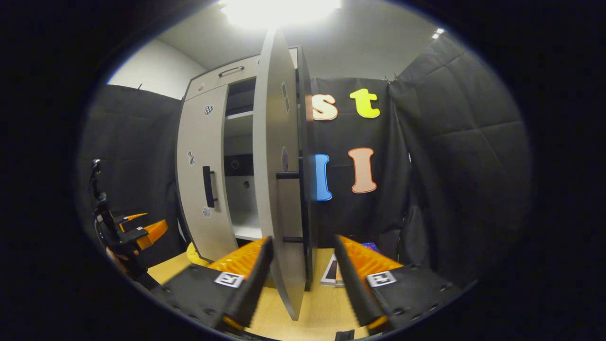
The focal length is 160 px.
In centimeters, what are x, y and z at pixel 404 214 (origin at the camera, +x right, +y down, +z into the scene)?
(64.4, 29.6, 79.1)

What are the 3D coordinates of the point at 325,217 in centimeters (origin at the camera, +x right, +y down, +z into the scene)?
(13.3, 30.8, 90.9)

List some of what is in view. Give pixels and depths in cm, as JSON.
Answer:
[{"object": "book", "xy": [331, 274], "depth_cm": 52.3}]

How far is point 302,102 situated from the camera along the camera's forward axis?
0.348 m

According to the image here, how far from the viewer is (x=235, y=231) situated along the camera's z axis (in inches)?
18.63

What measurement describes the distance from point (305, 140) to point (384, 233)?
0.919 meters

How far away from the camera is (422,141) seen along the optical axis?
2.007 ft

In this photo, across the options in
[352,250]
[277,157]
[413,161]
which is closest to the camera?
[352,250]

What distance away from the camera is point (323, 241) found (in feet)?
3.053

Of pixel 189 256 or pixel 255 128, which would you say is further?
pixel 189 256

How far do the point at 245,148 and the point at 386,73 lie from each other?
1171 mm

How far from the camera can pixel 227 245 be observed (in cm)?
42.2

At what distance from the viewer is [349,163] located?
0.872 m

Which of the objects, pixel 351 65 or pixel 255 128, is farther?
pixel 351 65

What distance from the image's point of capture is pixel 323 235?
0.923m

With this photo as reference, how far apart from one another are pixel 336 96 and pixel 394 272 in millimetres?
1033

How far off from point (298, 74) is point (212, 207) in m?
0.505

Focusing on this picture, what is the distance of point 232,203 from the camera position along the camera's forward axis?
72.0 cm
